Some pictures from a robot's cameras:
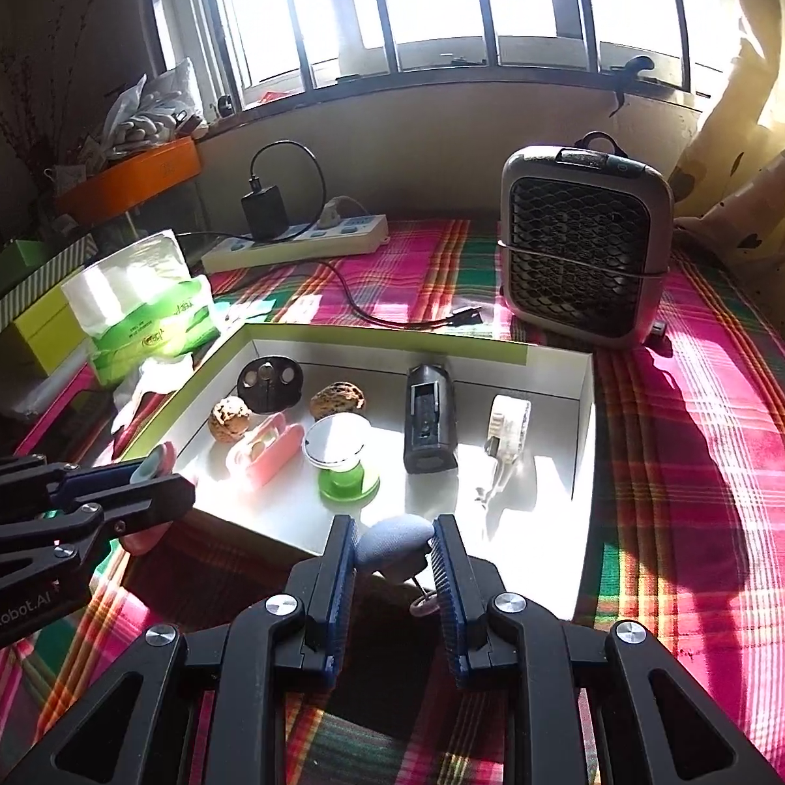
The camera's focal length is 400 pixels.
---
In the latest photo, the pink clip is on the left.
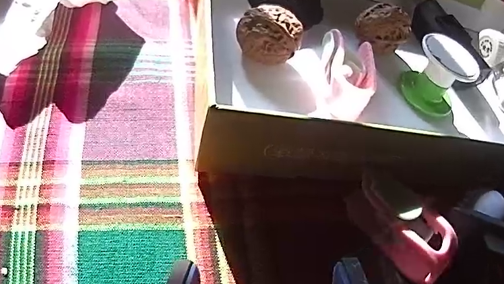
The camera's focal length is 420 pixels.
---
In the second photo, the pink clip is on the right.
